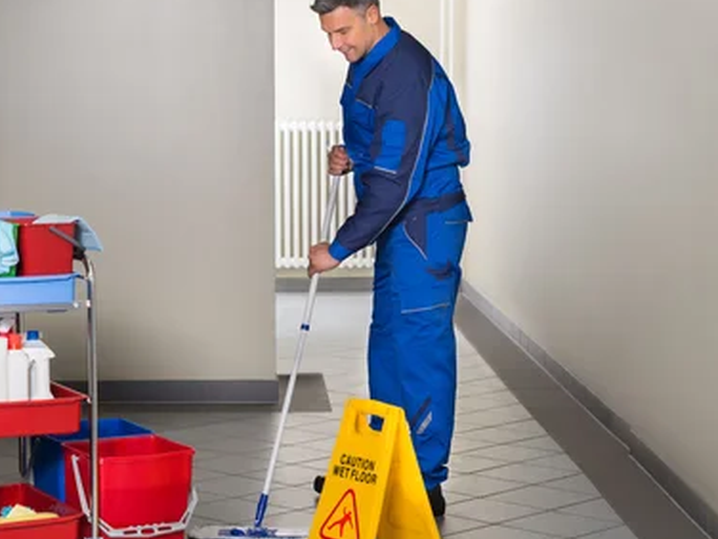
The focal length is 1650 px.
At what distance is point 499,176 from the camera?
28.6 ft

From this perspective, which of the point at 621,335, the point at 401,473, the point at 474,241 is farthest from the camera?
the point at 474,241

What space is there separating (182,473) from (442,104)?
4.00ft

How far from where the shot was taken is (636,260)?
5312mm

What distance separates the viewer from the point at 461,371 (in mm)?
7404

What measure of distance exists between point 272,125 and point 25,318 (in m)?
1.20

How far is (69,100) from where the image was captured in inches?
245

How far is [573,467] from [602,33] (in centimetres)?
161

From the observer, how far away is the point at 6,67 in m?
6.17

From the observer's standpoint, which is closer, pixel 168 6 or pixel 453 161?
pixel 453 161

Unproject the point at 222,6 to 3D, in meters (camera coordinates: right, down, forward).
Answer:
(-0.51, -0.99, 6.21)

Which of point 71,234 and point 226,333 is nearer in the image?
point 71,234

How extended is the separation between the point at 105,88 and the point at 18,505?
2660 mm

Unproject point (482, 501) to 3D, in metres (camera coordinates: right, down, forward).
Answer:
(0.36, 0.68, 4.82)

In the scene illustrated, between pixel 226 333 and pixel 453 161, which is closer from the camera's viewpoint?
pixel 453 161

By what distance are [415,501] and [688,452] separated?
1.24 metres

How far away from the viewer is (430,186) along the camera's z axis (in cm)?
436

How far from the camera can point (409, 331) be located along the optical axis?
14.3 feet

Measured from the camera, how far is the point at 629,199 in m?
5.45

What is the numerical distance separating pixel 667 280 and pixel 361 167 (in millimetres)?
1041

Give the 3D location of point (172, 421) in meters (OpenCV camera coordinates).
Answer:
(-0.68, 0.56, 6.04)

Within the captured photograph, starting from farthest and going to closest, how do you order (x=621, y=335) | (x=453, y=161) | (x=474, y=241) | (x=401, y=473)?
(x=474, y=241), (x=621, y=335), (x=453, y=161), (x=401, y=473)

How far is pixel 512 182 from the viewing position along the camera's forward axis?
8222 mm
